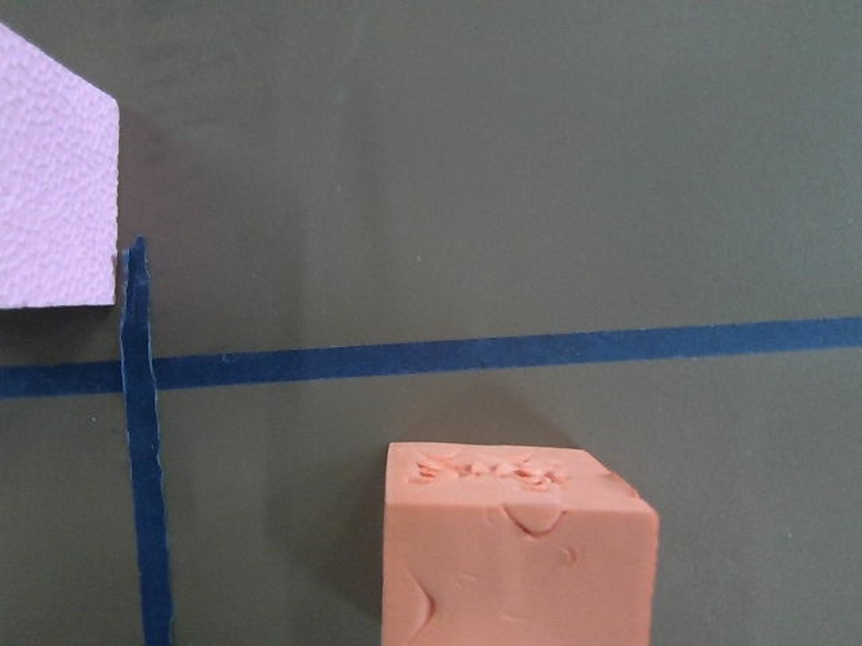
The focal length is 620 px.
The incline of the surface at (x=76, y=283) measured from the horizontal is 90 degrees.
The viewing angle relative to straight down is 4 degrees.
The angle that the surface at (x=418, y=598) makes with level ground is 2 degrees.
